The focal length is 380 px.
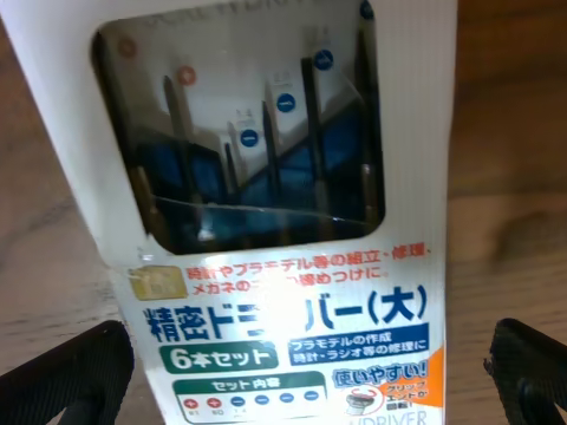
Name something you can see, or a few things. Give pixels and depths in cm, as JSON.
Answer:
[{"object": "screwdriver box", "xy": [266, 177], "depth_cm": 8.7}]

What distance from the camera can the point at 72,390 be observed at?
0.249ft

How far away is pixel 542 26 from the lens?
0.079m

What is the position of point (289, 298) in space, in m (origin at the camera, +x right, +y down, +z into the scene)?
(0.002, 0.019, 0.084)

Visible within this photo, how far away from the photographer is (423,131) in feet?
0.224

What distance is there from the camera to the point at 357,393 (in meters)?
0.095

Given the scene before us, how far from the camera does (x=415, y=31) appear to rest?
0.205 feet

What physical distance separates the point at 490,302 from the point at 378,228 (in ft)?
0.187

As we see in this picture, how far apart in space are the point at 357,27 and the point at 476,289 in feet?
0.256

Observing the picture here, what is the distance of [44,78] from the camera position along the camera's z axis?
6.9 centimetres

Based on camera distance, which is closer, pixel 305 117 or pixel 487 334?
pixel 305 117

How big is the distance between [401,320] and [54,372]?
0.226 feet

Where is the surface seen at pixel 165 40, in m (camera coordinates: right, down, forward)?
(-0.024, -0.035, 0.080)

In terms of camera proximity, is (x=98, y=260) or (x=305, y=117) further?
(x=98, y=260)

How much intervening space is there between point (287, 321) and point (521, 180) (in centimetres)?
6.8

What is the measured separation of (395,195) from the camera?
7.3cm

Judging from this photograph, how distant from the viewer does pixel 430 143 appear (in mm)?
69
